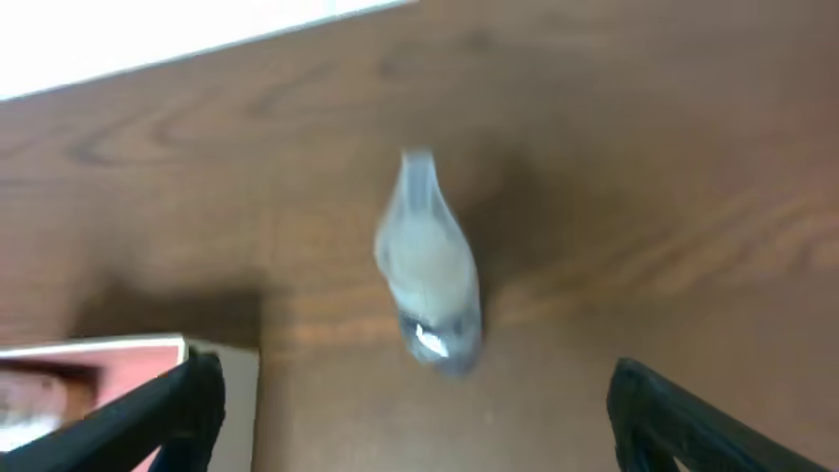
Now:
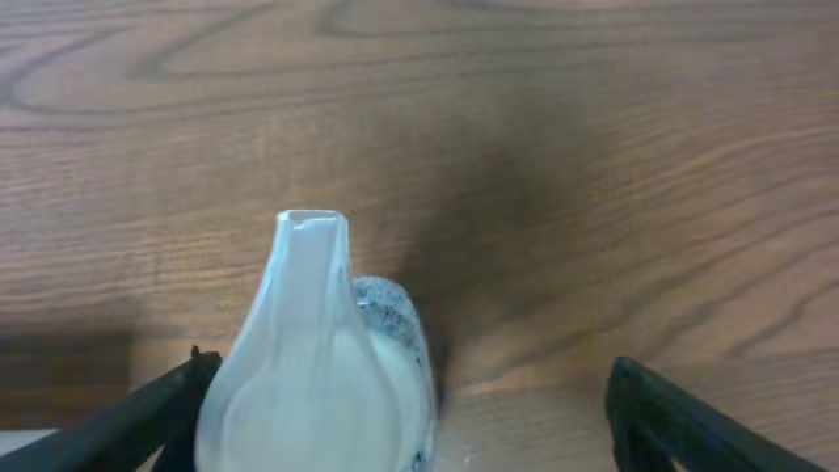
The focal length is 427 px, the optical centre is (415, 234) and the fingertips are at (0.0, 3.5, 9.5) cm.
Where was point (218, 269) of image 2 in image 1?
[322, 244]
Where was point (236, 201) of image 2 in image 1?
[332, 196]
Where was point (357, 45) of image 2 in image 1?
[408, 79]
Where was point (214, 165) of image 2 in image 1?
[313, 171]
